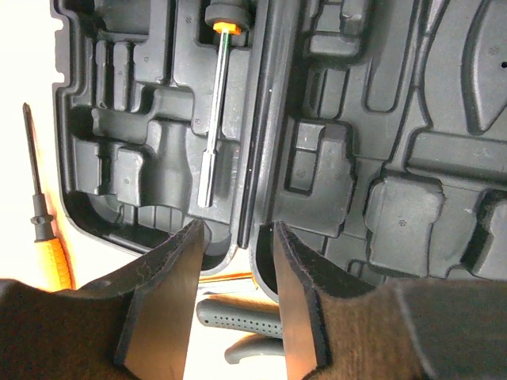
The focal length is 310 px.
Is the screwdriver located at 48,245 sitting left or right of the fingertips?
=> left
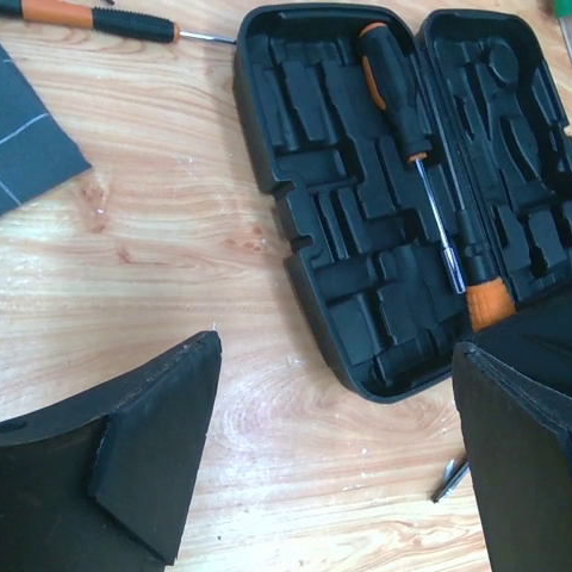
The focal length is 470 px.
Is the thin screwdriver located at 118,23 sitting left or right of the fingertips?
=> left
